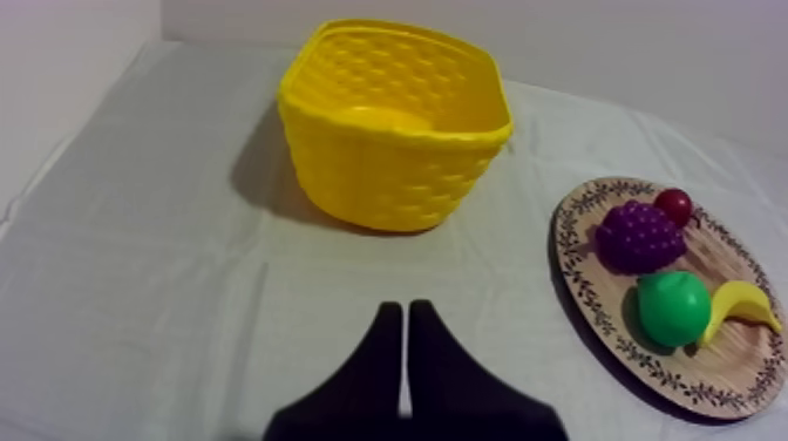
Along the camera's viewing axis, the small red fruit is 45.2 centimeters out.
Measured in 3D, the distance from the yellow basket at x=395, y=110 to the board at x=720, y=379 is 47.0 centimeters.
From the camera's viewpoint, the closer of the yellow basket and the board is the board.
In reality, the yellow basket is 17.4 centimeters wide.
